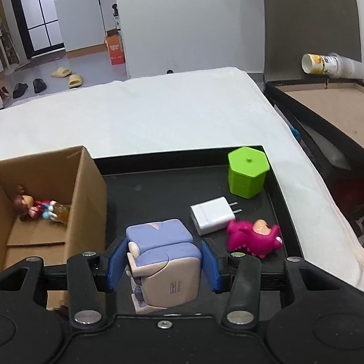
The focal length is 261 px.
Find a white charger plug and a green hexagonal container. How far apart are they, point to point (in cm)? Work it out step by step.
White charger plug: at (213, 215), depth ≈ 29.7 cm
Green hexagonal container: at (247, 176), depth ≈ 30.3 cm
Difference across the image ≈ 6.2 cm
Depth difference = 30.3 − 29.7 = 0.6 cm
Total distance = √(difference across the image² + depth difference²) = √(6.2² + 0.6²) = 6.2 cm
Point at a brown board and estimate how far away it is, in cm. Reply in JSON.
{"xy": [342, 107], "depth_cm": 53.0}
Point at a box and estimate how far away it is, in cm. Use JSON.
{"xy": [84, 215], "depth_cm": 24.2}
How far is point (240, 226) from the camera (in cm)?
27.5
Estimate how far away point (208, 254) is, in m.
0.110
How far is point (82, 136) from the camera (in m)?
0.494
